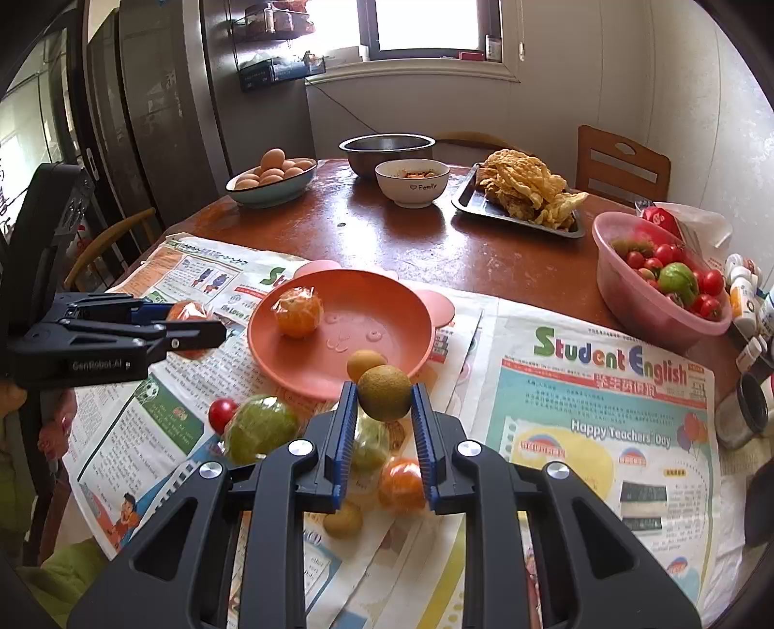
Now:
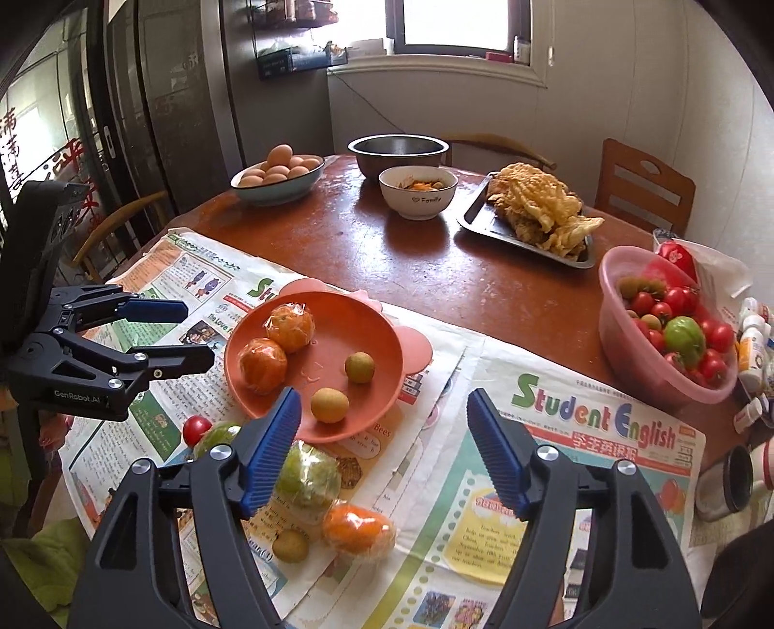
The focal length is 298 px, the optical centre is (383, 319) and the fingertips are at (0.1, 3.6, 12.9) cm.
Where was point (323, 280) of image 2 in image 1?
[337, 262]
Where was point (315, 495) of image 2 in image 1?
[368, 450]
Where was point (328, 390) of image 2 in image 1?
[363, 352]
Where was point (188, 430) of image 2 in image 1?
[216, 414]
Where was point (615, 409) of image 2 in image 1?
[628, 351]
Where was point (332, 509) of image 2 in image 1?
[388, 464]
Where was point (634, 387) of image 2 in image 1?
[641, 332]
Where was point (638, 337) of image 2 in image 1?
[638, 281]
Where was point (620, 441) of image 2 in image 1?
[638, 379]
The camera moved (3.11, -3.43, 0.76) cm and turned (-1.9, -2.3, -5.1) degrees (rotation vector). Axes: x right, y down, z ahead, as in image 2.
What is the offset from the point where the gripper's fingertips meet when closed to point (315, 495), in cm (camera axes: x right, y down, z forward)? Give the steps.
Match in image 1: (368, 450)
Lens distortion: too large to triangulate
Estimated depth ≈ 14.3 cm
Right of the camera ≈ -3.9 cm
Down from the camera ≈ 9.9 cm
From the fingertips = (right, down, depth) - fingertips = (-3.9, 9.9, 14.3) - (0.1, 3.6, 12.9) = (-4.0, 6.3, 1.4) cm
Is that point where the fingertips would close? no
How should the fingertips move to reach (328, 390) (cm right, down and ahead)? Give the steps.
Match in image 1: (363, 352)
Lens distortion: small
Corrected for the turn = (363, 352) rotated by (1.9, 2.3, 5.1) degrees = (373, 341)
Disparity in y = 341 - 390 = -49 px
Pixels from centre = 341 - 319 = 22 px
Depth = (focal length × move down - pixels from centre × move ahead) / disparity = (298 × (-3.43) - 22 × 0.76) / (-49) = (-1022.14 - 16.72) / (-49) = -1038.86 / (-49) = 21.2 cm
Right of the camera ≈ -4.1 cm
Down from the camera ≈ 5.2 cm
From the fingertips = (right, down, depth) - fingertips = (-4.1, 5.2, 21.2) - (0.1, 3.6, 12.9) = (-4.2, 1.6, 8.3) cm
Is that point where the fingertips would close? no
